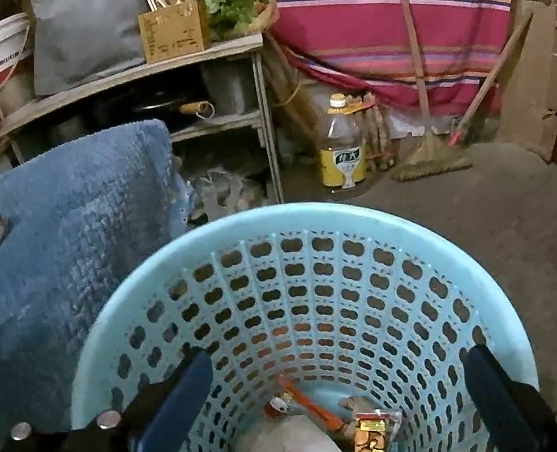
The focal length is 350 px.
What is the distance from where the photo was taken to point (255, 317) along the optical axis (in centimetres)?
29.5

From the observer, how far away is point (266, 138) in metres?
0.860

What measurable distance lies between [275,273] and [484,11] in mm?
1363

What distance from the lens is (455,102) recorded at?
121.1cm

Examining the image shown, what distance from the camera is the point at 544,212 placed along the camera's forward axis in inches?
36.63

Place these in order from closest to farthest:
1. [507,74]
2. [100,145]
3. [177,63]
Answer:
[100,145]
[177,63]
[507,74]

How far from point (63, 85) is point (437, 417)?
1.161 meters

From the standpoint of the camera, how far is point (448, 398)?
206 millimetres

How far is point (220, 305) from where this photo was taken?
0.268 meters

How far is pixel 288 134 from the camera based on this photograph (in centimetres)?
116.2

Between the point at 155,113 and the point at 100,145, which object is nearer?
the point at 100,145

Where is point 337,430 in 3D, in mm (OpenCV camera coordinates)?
(51, 198, 293)

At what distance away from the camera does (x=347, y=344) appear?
1.019ft

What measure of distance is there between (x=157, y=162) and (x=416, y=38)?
1072 millimetres

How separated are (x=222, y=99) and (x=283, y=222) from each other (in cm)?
69.5

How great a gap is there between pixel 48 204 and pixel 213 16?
2.261ft

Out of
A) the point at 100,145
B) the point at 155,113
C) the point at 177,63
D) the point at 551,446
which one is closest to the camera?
the point at 551,446

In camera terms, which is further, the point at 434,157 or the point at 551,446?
the point at 434,157

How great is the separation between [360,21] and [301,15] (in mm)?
210

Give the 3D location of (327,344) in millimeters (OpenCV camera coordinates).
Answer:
(45, 114, 320)

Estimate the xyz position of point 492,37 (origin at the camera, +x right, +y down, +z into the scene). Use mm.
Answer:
(802, -780, 1043)

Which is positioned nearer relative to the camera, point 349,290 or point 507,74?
point 349,290

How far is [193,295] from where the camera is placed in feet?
0.816
